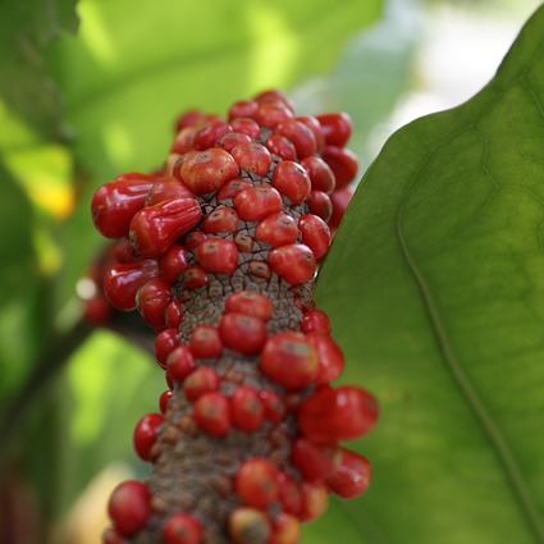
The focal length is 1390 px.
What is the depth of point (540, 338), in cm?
25.7
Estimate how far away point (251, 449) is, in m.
0.209
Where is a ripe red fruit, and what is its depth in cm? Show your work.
Location: (337, 414)
Edge pixels: (298, 421), (376, 406)
Size in pixels = sqrt((376 - 298)^2 + (421 - 406)^2) = 79 px
Real size: about 1.2 cm
Depth = focal length * real size / size in pixels = 1390 * 1.2 / 79 = 21.1 cm
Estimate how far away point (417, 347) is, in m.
0.265
